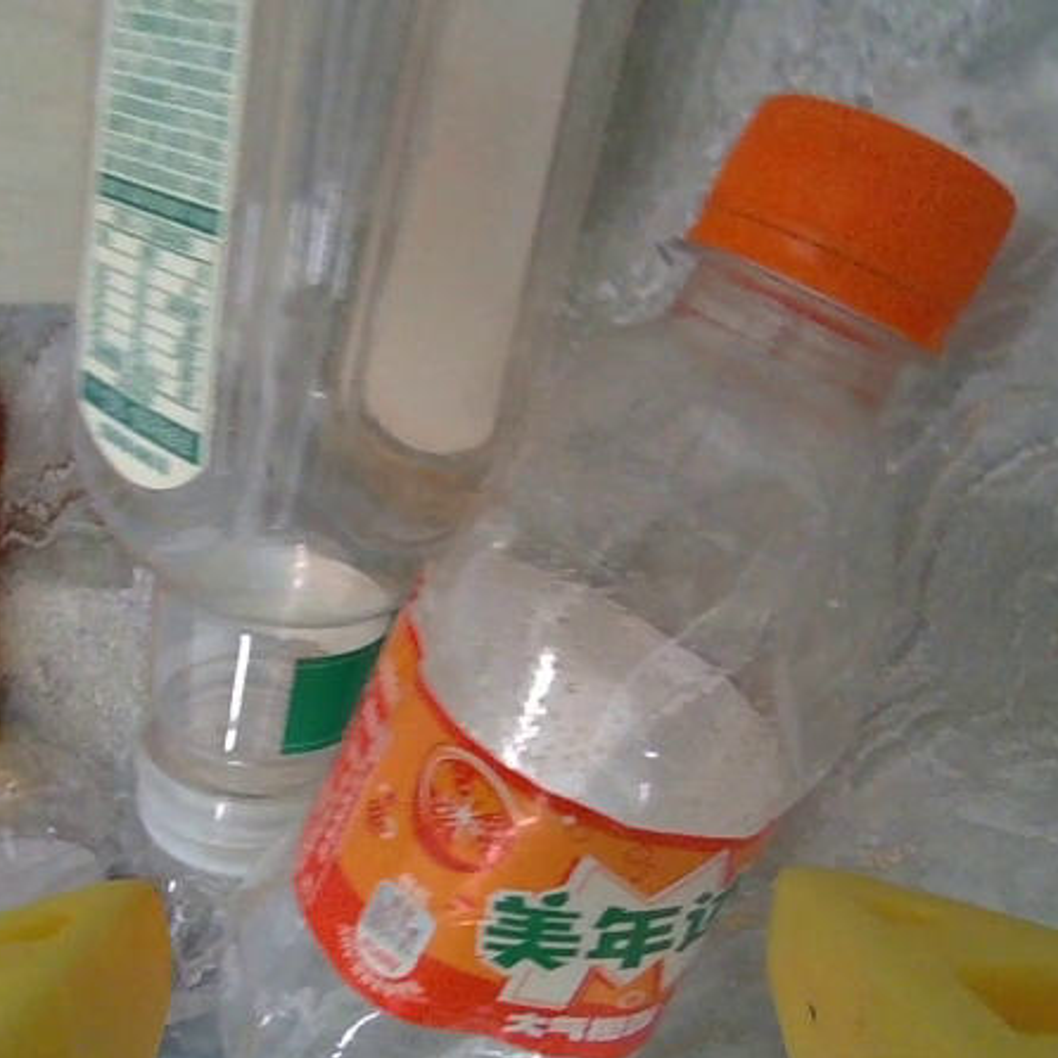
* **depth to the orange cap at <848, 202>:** 8.9cm
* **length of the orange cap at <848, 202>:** 2.9cm
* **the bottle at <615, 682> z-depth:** 9.7cm
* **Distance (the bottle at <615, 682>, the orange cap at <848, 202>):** 5.2cm
